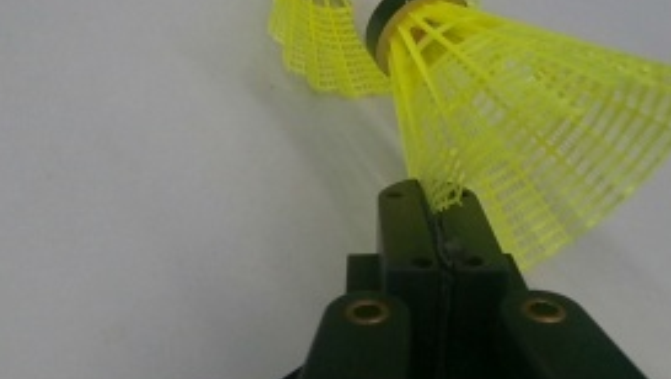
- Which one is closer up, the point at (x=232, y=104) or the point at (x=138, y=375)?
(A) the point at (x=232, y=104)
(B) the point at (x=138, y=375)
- B
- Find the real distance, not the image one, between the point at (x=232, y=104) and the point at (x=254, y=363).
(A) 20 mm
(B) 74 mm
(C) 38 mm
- B
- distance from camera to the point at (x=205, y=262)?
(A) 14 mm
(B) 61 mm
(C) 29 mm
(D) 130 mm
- D
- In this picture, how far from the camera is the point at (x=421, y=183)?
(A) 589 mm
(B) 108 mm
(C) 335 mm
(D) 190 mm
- B
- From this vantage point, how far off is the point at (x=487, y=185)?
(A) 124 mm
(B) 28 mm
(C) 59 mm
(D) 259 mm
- A
